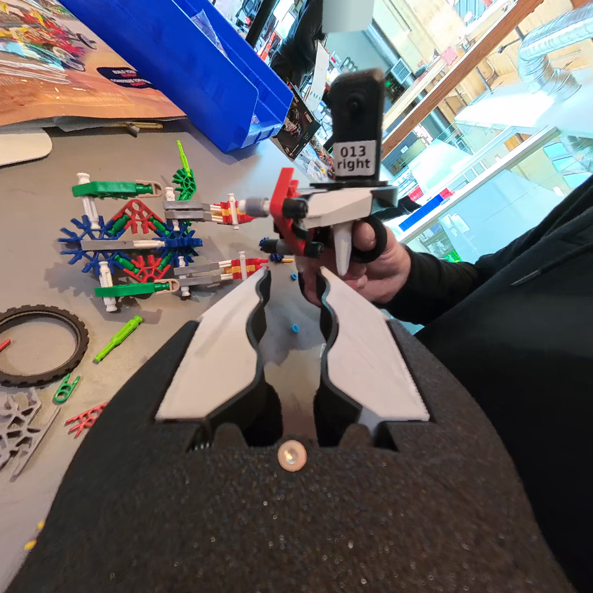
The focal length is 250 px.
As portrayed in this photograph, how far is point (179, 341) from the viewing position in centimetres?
8.4

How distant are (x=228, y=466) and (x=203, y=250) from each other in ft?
0.783

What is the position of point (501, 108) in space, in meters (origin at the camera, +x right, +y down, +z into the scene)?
(3.059, -2.814, 3.719)

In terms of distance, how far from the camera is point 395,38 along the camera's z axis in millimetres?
4297

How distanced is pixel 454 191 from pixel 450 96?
188.4 centimetres

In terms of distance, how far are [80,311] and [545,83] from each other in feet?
16.550

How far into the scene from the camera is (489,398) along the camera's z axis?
0.201m

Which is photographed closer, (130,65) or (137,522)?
(137,522)

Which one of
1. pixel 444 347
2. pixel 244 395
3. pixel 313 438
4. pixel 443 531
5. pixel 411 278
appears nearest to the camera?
pixel 443 531

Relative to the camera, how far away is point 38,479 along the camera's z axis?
11.5 centimetres

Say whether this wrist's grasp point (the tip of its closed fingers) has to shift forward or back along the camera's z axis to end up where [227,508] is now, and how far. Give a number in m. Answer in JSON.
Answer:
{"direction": "back", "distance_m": 0.108}

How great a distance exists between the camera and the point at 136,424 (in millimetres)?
60

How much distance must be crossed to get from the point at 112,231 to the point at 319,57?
7.262ft

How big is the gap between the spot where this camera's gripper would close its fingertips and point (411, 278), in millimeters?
201

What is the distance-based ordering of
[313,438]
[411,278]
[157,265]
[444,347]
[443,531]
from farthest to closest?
[411,278] > [444,347] > [313,438] > [157,265] > [443,531]

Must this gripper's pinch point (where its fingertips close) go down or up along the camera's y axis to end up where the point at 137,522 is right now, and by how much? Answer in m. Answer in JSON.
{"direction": "down", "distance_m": 0.054}

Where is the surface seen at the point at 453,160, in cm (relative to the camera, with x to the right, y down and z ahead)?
(277.0, -240.9, 439.6)

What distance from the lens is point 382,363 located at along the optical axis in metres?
0.076

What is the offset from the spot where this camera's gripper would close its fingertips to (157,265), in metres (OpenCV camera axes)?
(-0.105, -0.008, 0.037)

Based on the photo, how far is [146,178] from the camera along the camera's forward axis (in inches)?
10.15

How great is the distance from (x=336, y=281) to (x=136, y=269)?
5.78 inches

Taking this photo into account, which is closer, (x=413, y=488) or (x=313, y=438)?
(x=413, y=488)

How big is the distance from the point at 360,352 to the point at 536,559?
5.0 centimetres

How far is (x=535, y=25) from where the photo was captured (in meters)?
2.886

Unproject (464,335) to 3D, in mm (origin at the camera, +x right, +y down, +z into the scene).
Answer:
(174, 40, 257)

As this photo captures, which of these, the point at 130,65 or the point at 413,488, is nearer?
the point at 413,488

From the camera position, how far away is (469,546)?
0.131 ft
